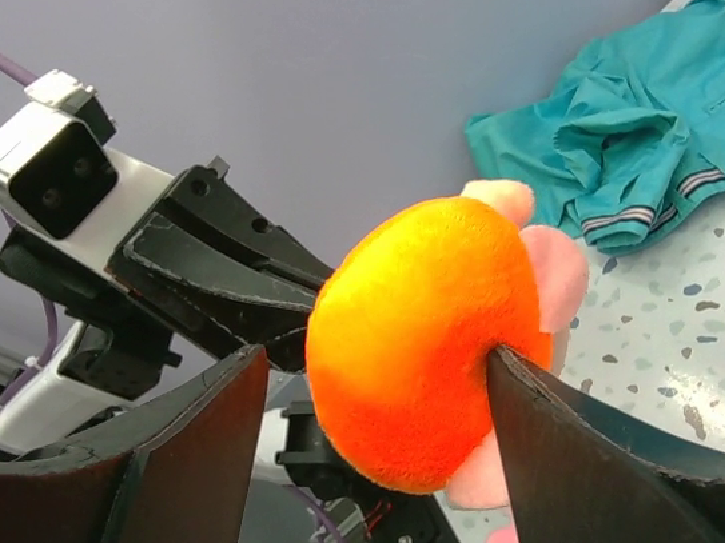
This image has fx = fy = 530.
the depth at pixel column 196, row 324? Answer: Depth: 24.4 centimetres.
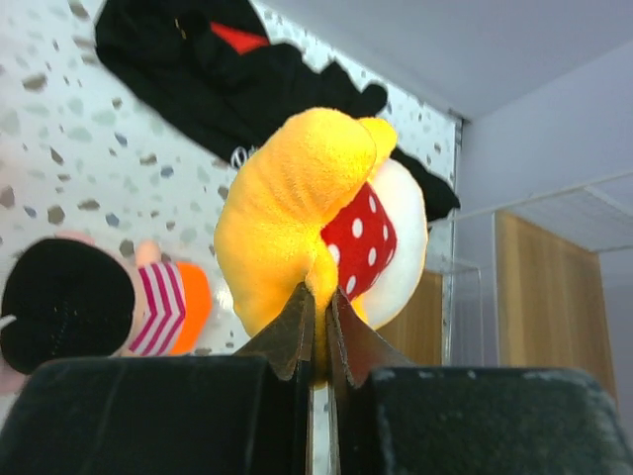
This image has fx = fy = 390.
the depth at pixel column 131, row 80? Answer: Depth: 43.5 centimetres.
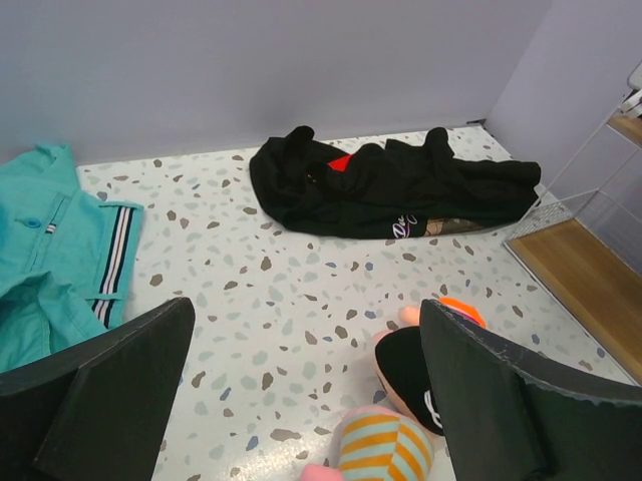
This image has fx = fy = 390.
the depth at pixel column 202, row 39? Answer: Depth: 55.3 centimetres.
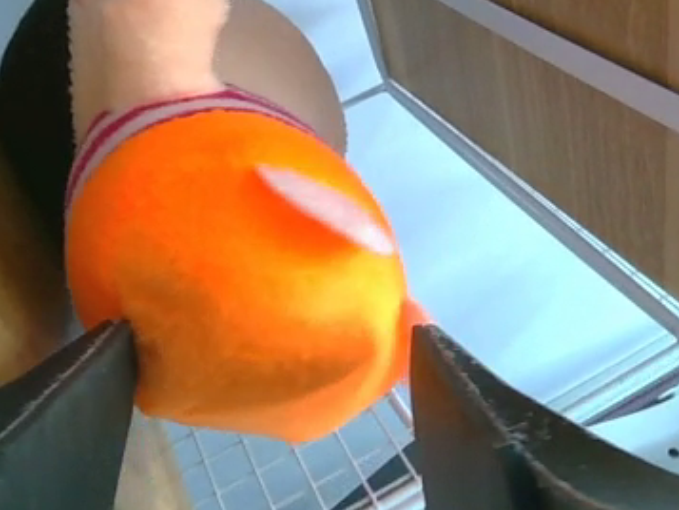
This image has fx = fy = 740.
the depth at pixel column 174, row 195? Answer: Depth: 13.5 centimetres.
